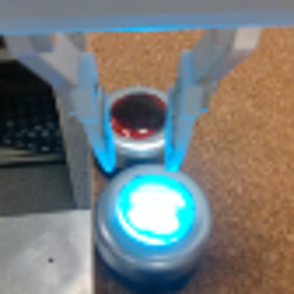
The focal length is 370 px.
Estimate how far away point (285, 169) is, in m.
0.280
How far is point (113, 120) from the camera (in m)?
0.248
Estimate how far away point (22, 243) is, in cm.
69.0
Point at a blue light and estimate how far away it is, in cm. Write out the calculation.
Pixel: (155, 208)
Endpoints: (117, 210), (194, 210)
Size in the image = 194 - 117 = 77 px
Actual size ≈ 4.3 cm
Depth = focal length × actual size / size in the image = 370 × 4.3 / 77 = 20.7 cm
